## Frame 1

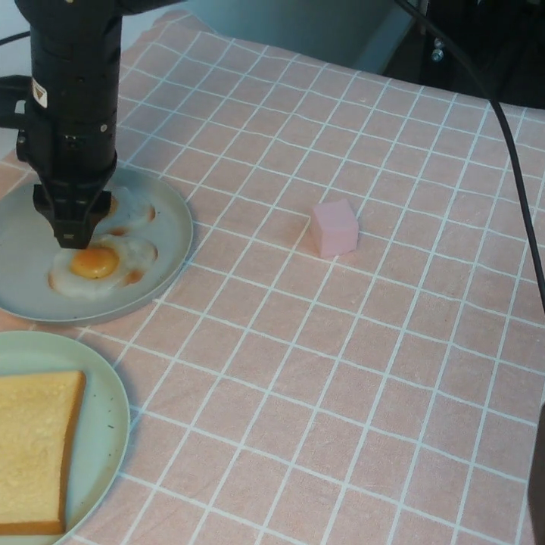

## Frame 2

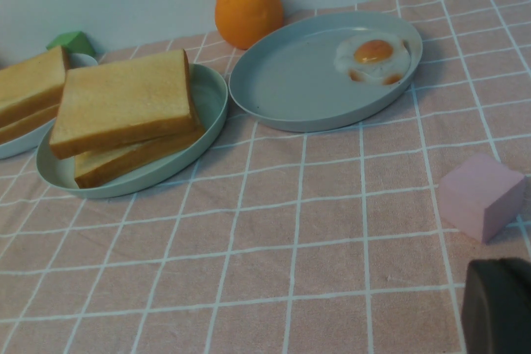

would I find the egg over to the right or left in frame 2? right
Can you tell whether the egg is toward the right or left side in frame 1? left
